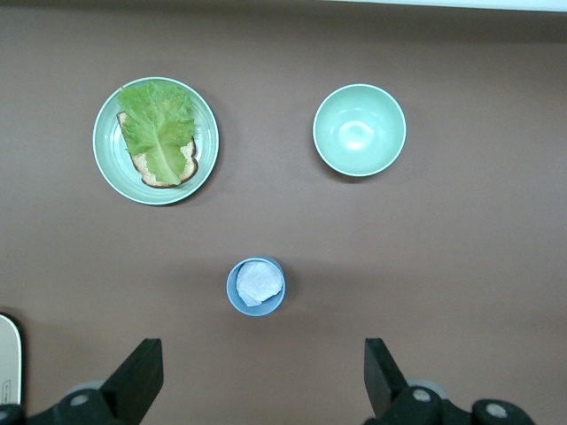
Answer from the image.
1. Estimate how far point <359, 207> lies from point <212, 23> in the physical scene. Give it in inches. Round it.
15 inches.
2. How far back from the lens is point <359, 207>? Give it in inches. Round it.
22 inches.
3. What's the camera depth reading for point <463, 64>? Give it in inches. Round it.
21 inches.
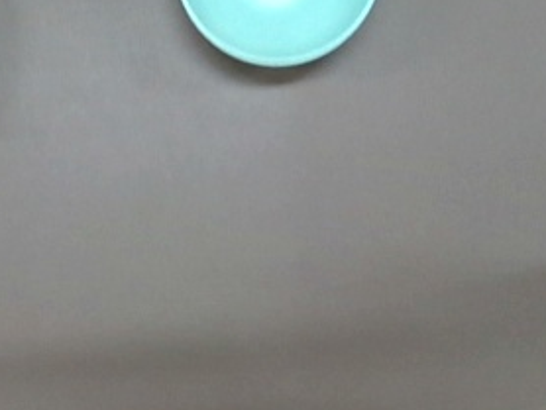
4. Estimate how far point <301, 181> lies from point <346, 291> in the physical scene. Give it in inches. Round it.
3 inches.
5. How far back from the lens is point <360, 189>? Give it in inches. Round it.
22 inches.
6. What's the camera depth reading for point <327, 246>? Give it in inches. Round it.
22 inches.
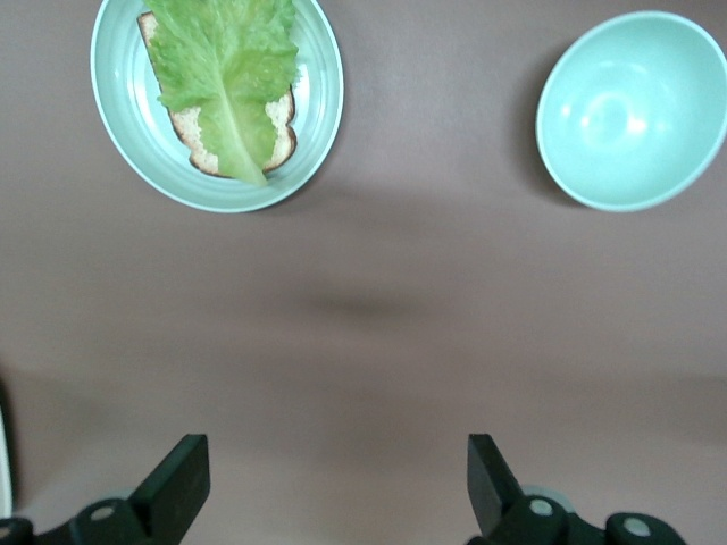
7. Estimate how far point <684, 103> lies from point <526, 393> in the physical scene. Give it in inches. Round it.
11 inches.
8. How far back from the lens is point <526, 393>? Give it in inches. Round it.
17 inches.
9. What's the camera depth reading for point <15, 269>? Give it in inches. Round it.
17 inches.
